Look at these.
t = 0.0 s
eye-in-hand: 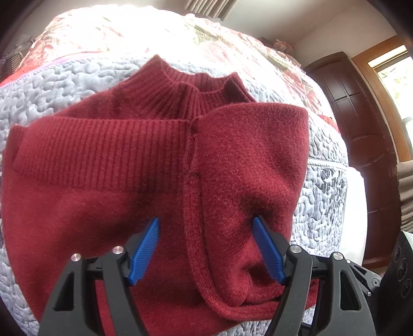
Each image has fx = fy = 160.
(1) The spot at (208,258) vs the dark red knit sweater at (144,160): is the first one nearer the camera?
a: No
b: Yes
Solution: b
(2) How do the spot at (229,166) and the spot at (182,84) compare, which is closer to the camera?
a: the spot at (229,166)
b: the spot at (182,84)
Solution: a
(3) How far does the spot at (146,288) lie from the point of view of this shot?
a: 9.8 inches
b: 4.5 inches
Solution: b
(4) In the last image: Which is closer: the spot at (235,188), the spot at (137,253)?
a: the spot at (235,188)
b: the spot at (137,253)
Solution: b
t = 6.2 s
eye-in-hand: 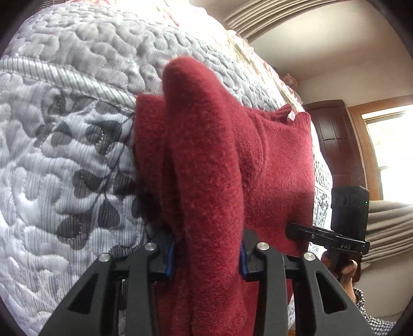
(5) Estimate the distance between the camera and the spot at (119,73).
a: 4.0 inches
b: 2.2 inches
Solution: a
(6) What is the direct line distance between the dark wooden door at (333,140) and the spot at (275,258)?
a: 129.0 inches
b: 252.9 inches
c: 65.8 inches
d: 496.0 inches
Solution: c
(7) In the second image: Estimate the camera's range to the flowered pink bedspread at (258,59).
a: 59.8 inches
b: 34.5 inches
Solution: b
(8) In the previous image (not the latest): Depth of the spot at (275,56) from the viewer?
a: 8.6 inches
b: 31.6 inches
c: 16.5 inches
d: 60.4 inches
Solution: b
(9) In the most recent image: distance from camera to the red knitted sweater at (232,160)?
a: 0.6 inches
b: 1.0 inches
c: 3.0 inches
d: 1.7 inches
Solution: c
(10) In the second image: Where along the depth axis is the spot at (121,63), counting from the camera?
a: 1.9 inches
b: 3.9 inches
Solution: b
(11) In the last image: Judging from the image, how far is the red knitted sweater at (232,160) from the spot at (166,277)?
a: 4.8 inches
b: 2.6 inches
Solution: b
